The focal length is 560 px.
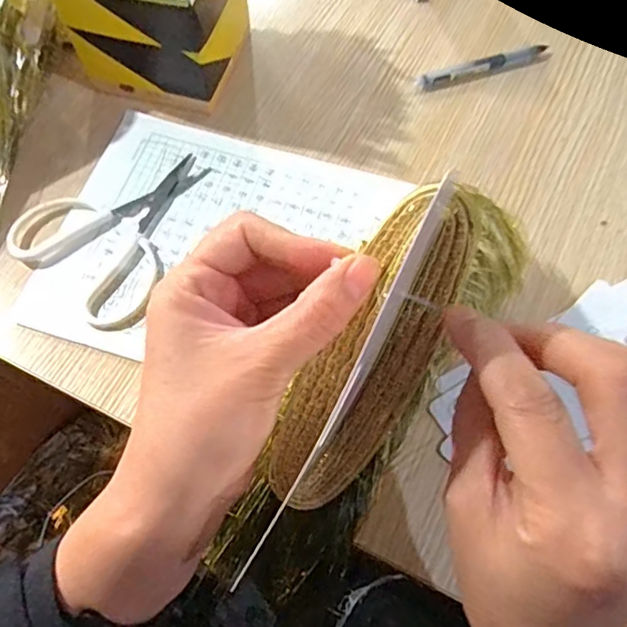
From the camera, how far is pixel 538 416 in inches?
6.63

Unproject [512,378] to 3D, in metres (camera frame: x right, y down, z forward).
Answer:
(0.063, 0.020, 0.177)

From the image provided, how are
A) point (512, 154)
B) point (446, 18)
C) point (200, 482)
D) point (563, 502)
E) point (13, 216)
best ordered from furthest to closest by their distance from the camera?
point (446, 18), point (512, 154), point (13, 216), point (200, 482), point (563, 502)

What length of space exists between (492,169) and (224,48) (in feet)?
0.73

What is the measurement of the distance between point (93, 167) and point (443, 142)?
265 millimetres

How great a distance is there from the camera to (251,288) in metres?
0.25

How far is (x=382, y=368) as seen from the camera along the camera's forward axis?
0.23 m

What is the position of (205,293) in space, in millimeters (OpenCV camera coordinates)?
(-43, -8, 226)

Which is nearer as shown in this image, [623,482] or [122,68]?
[623,482]

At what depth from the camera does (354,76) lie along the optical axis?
0.46 metres

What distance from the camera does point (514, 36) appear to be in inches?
18.98

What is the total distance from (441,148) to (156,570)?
348 millimetres

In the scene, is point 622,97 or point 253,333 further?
point 622,97

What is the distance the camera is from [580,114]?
450 mm

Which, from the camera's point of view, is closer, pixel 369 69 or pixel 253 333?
pixel 253 333

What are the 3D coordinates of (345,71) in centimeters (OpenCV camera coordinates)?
(2.6, -20.0, 46.5)

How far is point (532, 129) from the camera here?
1.453 feet

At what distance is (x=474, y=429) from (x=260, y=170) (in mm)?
282

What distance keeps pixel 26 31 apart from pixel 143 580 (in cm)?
38.3

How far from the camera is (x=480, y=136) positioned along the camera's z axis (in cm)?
43.9

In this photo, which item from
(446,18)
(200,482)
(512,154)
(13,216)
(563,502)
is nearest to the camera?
(563,502)

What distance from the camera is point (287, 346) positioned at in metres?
0.21

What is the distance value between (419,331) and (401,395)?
2.8 cm
